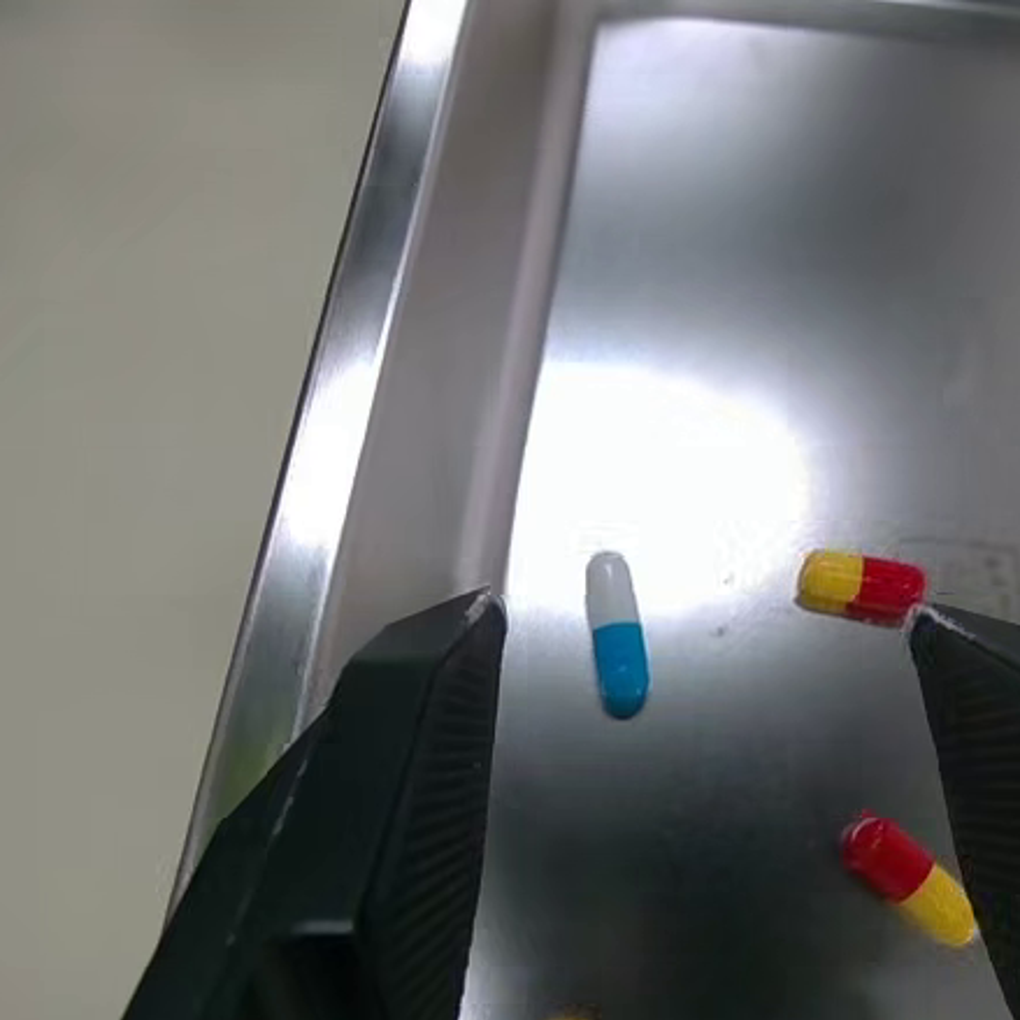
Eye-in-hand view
Someone sees this photo directly on a screen. Which half, right or left, should they look at to find the rectangular stainless-steel tray @ (988, 347)?
A) left B) right
Answer:
B)
Does the right half of the photo contain less or more of the red-yellow capsule @ (858, 586) than the left half?
A) less B) more
Answer:
B)
Which half of the photo would you search to find the red-yellow capsule @ (858, 586), right or left?
A) right B) left
Answer:
A)
